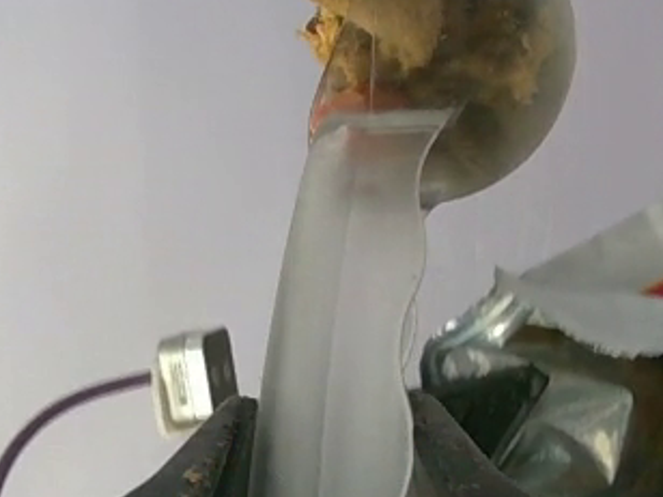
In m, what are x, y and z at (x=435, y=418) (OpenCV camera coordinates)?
(0.014, 0.023, 0.125)

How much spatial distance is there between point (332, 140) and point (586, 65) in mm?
769

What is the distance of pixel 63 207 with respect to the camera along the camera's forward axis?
0.880 meters

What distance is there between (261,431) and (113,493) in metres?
0.806

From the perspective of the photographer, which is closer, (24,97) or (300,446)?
(300,446)

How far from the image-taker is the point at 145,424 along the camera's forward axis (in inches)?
34.63

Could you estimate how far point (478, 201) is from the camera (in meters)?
0.879

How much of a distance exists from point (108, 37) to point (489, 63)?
0.763m

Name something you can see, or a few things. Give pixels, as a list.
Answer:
- clear scoop (427, 1)

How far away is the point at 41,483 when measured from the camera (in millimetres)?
886

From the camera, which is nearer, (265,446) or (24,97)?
(265,446)

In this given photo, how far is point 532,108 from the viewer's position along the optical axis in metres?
0.166

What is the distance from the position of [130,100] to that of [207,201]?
0.118 meters

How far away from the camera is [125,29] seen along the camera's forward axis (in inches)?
34.31

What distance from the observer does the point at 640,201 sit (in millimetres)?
878

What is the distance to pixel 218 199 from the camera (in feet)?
2.884

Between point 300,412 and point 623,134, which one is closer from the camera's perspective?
point 300,412

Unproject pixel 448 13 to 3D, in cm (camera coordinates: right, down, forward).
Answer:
(2.0, -4.1, 16.4)
